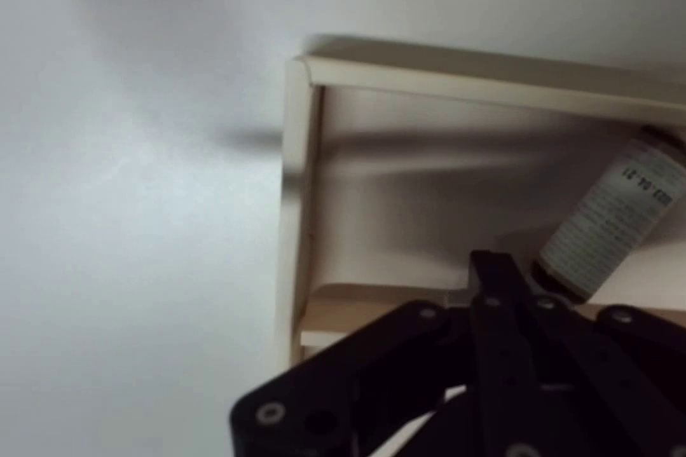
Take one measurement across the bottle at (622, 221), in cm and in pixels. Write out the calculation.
Actual size ≈ 2.4 cm
Opposite edges: (587, 193), (643, 239)
Apparent size = √((643 − 587)² + (239 − 193)²) = 72 px
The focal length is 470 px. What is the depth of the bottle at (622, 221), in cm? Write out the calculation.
Distance = focal length × actual size / apparent size = 470 × 2.4 / 72 = 15.7 cm
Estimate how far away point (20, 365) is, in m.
0.178
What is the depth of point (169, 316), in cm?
17.6
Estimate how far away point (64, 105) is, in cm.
14.6
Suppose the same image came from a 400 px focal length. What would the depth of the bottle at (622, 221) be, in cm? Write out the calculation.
Distance = focal length × actual size / apparent size = 400 × 2.4 / 72 = 13.3 cm
